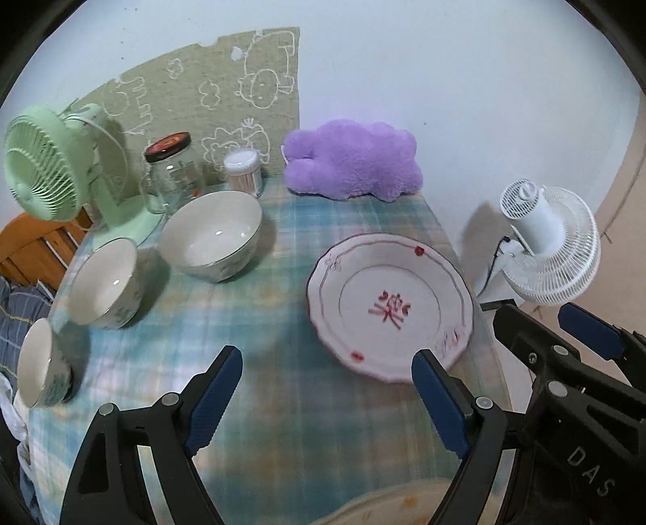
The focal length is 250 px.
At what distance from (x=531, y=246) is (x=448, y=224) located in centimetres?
23.7

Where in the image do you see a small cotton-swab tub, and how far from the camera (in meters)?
(242, 172), 0.333 meters

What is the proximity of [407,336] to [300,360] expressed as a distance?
11.1cm

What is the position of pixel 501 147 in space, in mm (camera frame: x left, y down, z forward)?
(-388, -294, 383)

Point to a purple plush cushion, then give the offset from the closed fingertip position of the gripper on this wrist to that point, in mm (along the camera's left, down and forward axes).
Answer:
(351,162), offset (-39, -209, 203)

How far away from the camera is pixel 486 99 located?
29.9cm

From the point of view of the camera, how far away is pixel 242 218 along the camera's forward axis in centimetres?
28.2

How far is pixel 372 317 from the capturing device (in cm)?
25.6

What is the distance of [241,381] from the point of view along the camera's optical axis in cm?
21.7

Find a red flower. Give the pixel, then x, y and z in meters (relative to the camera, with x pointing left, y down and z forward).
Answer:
(390, 307), at (-0.071, 0.029, 0.262)

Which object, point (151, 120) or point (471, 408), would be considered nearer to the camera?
point (471, 408)

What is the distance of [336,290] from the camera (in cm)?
26.4

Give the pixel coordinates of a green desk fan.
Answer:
[45, 174]

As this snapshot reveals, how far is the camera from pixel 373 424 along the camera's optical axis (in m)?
0.196

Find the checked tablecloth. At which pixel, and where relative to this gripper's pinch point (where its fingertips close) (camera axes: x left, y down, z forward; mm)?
[250,331], offset (78, 18, 118)

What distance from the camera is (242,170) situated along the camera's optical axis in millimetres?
331

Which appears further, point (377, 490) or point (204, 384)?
point (377, 490)

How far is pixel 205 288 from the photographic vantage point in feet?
0.916

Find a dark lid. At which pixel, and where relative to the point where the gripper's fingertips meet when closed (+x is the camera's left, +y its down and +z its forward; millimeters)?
(168, 147), offset (199, -205, 105)

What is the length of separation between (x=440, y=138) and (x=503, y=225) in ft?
1.234

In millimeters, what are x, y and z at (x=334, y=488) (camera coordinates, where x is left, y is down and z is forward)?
(-8, 179, 159)

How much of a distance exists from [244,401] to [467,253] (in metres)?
0.719

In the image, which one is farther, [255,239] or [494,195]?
[494,195]
